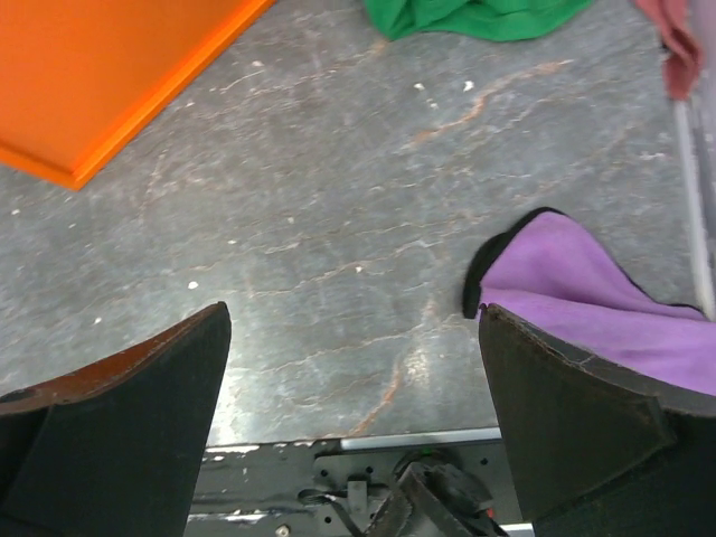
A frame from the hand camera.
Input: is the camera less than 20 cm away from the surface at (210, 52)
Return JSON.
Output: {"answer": false}
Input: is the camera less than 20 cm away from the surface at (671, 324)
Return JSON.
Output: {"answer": false}
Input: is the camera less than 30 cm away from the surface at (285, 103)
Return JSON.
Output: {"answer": false}
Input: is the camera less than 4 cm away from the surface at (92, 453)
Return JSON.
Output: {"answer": false}
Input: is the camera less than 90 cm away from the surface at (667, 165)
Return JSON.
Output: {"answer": true}
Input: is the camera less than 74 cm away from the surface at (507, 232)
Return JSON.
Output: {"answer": true}
